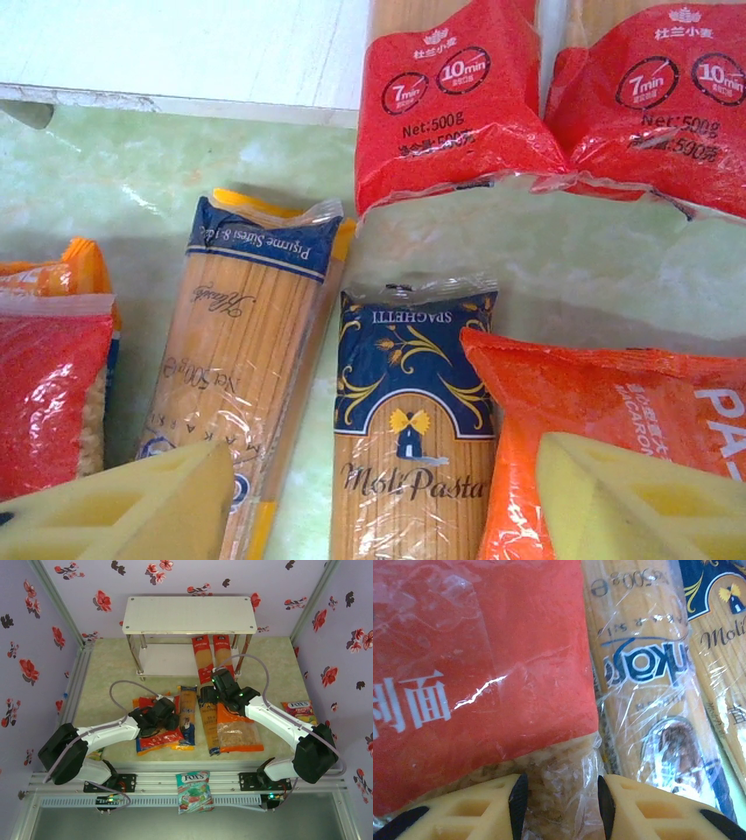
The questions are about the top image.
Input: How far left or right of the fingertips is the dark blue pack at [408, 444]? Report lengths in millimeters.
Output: right: 13 millimeters
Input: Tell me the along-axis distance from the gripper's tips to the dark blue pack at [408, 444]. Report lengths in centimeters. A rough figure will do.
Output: roughly 9 centimeters
